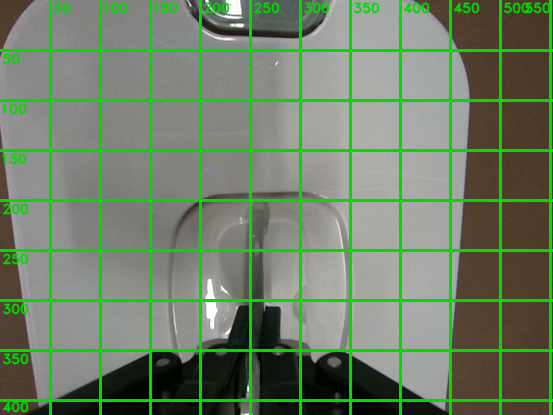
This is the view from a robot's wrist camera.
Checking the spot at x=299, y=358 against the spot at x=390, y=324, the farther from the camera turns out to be the spot at x=390, y=324.
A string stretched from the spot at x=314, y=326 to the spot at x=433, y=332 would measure 10.1 cm.
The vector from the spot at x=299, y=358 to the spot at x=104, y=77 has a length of 16.5 cm.
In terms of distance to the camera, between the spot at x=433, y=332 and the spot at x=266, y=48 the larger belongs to the spot at x=433, y=332.
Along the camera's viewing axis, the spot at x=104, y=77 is 17.3 cm out.
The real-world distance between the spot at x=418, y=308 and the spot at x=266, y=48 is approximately 19.3 cm.
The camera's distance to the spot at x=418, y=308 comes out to 23.2 cm.
